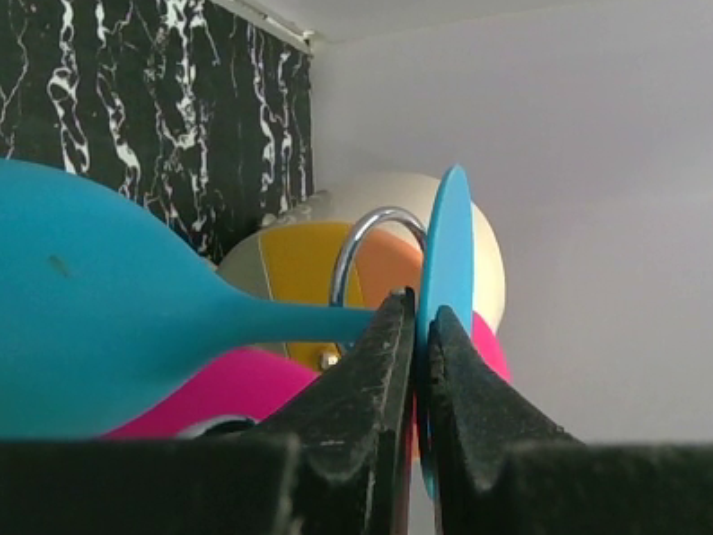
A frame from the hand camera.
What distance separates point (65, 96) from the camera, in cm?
53 centimeters
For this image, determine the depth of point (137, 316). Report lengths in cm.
16 centimeters
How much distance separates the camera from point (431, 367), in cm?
11 centimeters
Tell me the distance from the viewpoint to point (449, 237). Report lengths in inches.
6 inches
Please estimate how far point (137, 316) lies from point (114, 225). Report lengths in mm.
23 millimeters
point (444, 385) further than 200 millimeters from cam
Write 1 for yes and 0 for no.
0
